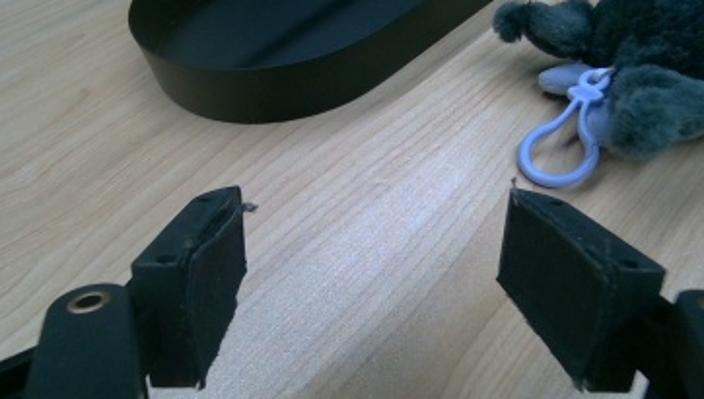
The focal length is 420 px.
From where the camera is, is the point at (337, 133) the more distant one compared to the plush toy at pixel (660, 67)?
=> Yes
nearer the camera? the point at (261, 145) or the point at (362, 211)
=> The point at (362, 211)
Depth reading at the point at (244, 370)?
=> 13.2 cm
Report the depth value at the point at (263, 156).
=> 18.7 cm
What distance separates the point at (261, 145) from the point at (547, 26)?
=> 13.3 cm
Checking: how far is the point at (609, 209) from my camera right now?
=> 15.7 cm
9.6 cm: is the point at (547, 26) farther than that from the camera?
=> Yes
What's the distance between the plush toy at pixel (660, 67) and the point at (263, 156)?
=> 15.3 cm
